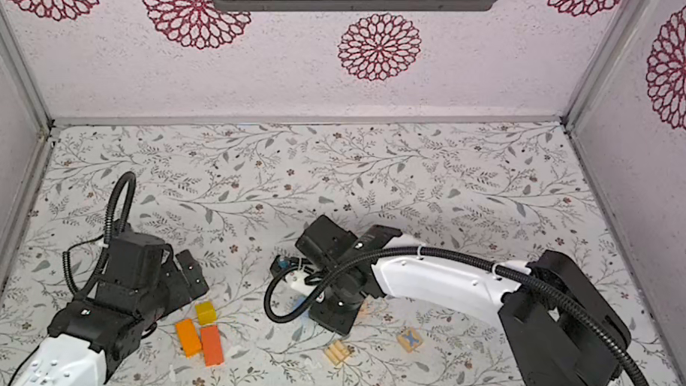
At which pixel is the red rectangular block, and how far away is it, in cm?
(209, 336), 92.1 cm
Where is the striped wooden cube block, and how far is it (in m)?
(335, 352), 0.893 m
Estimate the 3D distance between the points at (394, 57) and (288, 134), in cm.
27.6
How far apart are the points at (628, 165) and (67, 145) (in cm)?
115.2
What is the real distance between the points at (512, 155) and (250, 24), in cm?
61.5
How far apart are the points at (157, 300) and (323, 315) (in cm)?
24.8
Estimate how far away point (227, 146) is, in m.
1.195
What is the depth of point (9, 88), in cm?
116.3
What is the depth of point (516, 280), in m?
0.529
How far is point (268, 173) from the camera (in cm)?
114.6
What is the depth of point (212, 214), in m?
1.083
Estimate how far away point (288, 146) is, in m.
1.195
